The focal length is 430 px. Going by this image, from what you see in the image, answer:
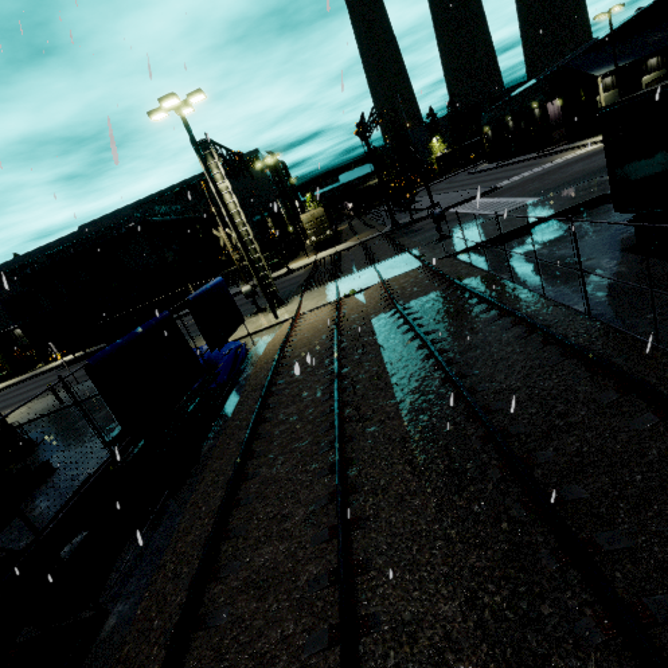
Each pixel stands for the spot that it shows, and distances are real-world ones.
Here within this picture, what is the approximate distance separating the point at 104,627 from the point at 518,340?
8.73m

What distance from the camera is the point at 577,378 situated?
22.2ft

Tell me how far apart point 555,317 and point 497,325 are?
4.14 feet

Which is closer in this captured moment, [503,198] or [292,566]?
[292,566]

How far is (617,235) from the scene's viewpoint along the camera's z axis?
14287 millimetres

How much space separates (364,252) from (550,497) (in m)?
30.1

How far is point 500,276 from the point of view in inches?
541

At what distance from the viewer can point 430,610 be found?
13.6 ft

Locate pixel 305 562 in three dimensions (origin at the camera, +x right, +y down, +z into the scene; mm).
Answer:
(-356, 2965, 5385)

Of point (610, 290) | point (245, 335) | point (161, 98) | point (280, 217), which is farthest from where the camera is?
point (280, 217)

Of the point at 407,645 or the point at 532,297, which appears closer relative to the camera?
the point at 407,645

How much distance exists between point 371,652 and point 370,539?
145cm

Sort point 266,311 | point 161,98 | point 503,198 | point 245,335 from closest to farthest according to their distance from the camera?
point 161,98
point 245,335
point 266,311
point 503,198

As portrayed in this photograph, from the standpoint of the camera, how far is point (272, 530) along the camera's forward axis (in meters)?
6.28

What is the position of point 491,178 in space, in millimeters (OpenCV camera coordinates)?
(19166, -18739, 52745)

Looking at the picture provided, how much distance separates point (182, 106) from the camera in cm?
1934

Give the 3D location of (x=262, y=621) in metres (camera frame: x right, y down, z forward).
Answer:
(-0.82, 3.34, 4.79)

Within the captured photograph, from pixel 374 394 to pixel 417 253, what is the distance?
15.5 meters

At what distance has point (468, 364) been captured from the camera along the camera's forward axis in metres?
8.78

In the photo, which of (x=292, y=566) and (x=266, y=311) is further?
(x=266, y=311)

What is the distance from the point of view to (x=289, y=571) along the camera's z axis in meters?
5.34

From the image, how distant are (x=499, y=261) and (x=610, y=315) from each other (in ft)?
25.0

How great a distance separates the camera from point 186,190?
72310 millimetres
